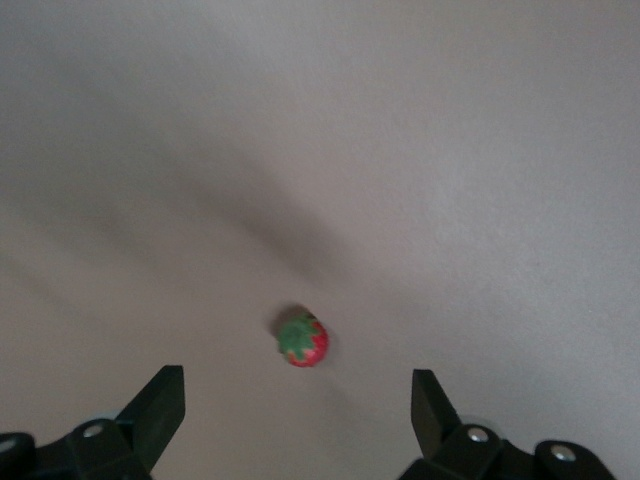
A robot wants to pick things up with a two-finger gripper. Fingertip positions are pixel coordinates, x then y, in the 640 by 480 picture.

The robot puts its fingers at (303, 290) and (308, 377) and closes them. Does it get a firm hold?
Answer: Yes

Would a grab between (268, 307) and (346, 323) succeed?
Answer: No

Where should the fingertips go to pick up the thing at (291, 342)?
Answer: [[265, 329], [343, 341]]

